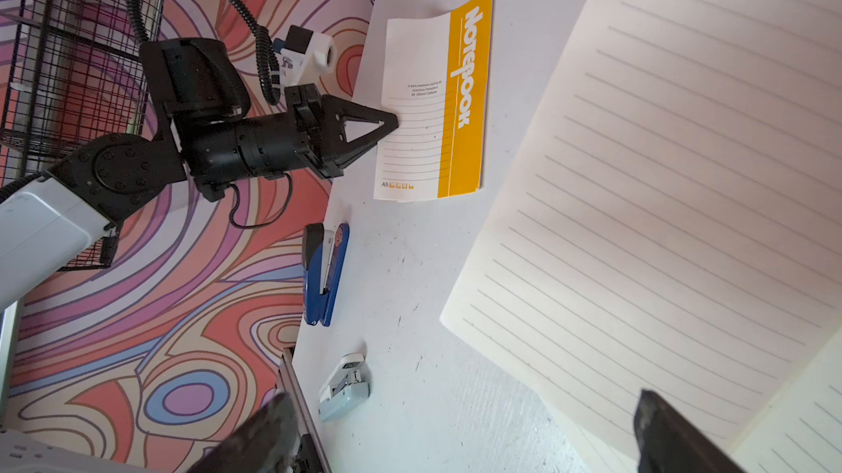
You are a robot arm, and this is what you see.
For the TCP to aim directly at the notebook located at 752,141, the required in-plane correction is 4.0 in to the right and 2.1 in up.
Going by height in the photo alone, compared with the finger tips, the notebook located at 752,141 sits higher.
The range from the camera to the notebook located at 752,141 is 5.0 in.
